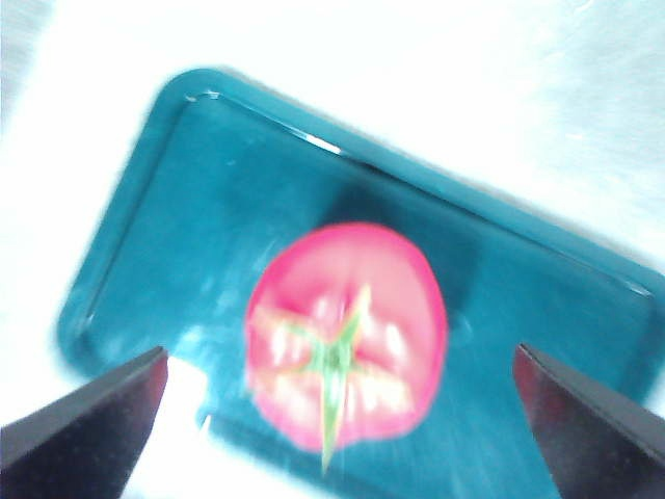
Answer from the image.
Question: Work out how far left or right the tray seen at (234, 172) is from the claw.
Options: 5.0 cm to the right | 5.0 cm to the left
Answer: 5.0 cm to the left

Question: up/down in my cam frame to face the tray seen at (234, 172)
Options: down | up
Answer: up

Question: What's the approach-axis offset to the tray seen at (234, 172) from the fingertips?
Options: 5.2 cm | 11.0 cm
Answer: 11.0 cm

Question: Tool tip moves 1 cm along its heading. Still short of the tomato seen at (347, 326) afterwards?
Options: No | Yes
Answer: Yes

